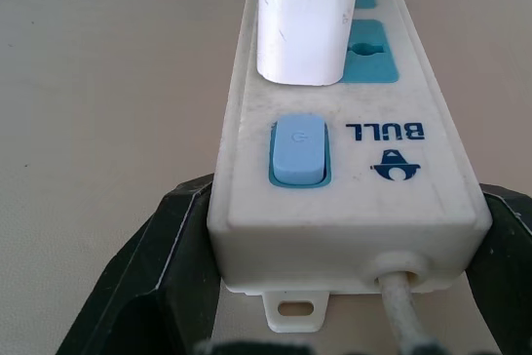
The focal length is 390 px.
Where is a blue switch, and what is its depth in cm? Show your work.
Location: (297, 149)
Edges: (270, 150), (327, 150)
Size in the image = 327 - 270 = 57 px
Real size ≈ 1.2 cm
Distance from the camera = focal length × real size / size in the image = 390 × 1.2 / 57 = 8.2 cm
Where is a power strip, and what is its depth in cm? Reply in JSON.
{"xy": [347, 172], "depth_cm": 8.1}
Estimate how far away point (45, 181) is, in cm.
12.0
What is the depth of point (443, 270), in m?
0.083
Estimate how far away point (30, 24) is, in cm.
17.1
